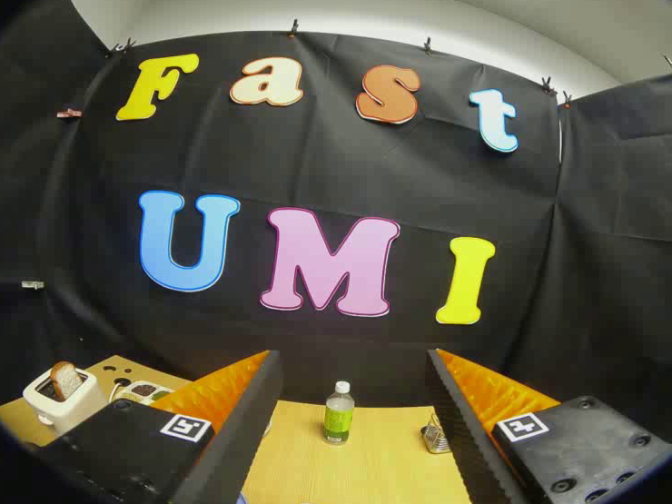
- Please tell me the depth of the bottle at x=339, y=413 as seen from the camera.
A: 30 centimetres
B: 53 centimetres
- B
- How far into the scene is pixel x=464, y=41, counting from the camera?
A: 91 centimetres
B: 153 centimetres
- A
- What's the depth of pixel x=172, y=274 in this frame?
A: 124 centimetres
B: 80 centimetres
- B
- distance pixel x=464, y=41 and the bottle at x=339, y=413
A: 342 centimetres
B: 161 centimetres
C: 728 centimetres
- B
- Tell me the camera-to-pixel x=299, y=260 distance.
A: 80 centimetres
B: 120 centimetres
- A
